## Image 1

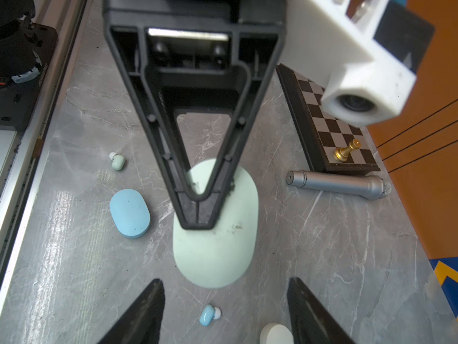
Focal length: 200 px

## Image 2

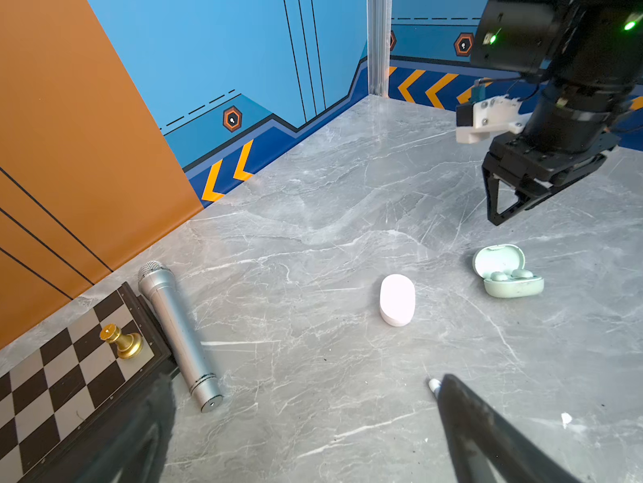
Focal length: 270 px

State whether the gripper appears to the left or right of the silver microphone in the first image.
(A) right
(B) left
B
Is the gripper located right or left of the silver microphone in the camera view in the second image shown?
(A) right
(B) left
A
